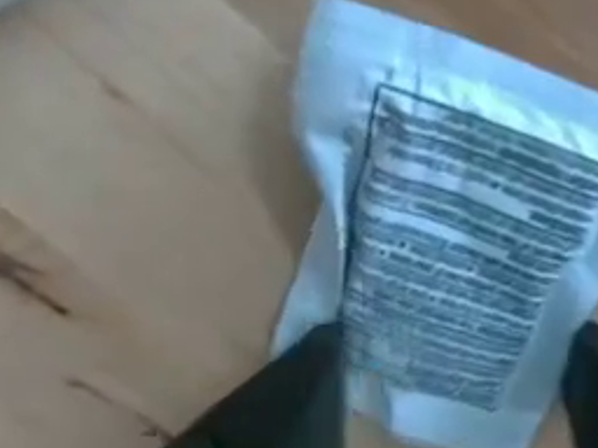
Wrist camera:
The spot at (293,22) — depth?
86 millimeters.
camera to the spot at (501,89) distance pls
85 millimeters.
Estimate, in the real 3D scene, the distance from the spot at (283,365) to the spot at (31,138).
40 millimeters.
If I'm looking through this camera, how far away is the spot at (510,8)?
83 millimeters.
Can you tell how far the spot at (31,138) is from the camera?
95 millimeters.
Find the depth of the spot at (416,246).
93 millimeters.
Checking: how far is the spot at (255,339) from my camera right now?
99 millimeters.
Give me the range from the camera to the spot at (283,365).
90 millimeters.
